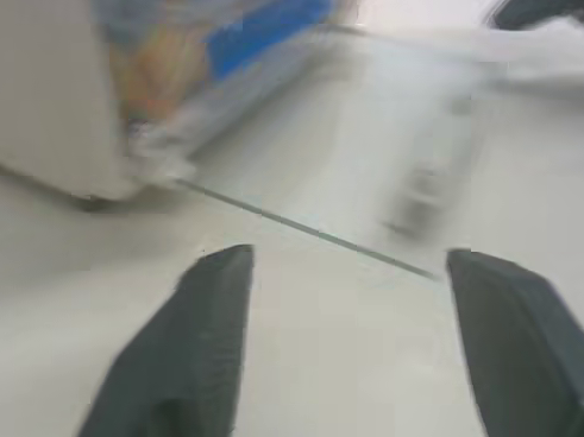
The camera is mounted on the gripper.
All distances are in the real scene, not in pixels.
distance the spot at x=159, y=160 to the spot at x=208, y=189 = 1.9 in.
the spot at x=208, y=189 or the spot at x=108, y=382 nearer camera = The spot at x=108, y=382.
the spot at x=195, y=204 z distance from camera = 9.8 in.
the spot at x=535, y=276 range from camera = 2.9 in.
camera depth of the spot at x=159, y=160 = 8.4 in.
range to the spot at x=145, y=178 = 8.5 in.
